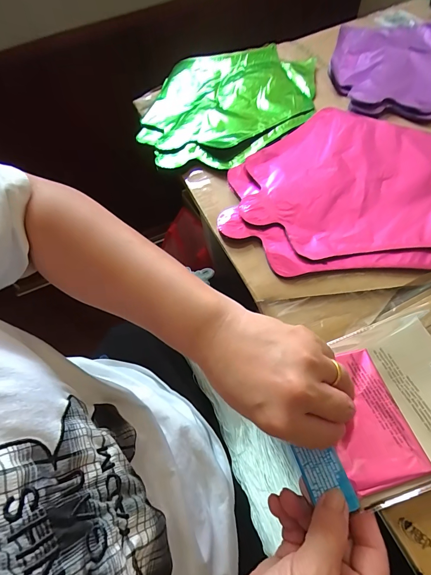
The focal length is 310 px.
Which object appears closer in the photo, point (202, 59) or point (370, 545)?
point (370, 545)

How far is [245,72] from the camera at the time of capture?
1.696ft

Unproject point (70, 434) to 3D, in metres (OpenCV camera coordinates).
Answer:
(-0.088, 0.090, 0.190)

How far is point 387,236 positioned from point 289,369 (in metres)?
0.212

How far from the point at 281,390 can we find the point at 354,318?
0.479 ft

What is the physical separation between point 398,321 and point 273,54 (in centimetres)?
49.5

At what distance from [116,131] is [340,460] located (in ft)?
2.048

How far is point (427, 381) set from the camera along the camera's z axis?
25.1 centimetres

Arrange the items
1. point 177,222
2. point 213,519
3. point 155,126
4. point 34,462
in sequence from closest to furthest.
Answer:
point 34,462
point 213,519
point 155,126
point 177,222

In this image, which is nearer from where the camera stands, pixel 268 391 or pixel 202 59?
pixel 268 391

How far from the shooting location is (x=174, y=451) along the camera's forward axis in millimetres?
324

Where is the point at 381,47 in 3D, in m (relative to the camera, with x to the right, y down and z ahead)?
(0.272, -0.392, 0.509)

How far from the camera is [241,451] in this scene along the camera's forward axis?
1.423ft

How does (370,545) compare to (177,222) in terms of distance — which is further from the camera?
(177,222)

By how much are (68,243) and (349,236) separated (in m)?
0.269

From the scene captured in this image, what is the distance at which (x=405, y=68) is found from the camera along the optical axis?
18.85 inches

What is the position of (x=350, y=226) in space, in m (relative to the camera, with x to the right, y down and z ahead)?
(0.144, -0.064, 0.331)

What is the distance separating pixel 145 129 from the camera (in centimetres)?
44.9

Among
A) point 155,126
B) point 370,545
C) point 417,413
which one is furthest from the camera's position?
point 155,126

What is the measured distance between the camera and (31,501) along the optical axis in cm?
15.3

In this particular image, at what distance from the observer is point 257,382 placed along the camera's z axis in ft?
0.632

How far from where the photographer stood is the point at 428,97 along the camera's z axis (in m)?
0.439

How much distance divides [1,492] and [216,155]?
1.270 feet
